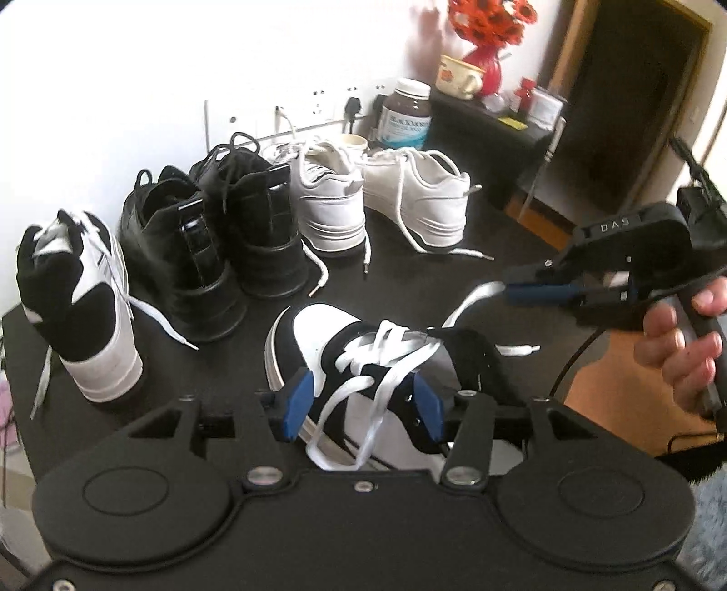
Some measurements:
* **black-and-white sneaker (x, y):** (326, 335)
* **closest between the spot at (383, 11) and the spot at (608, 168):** The spot at (383, 11)
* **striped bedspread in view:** No
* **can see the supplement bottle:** Yes
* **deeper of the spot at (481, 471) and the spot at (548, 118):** The spot at (548, 118)
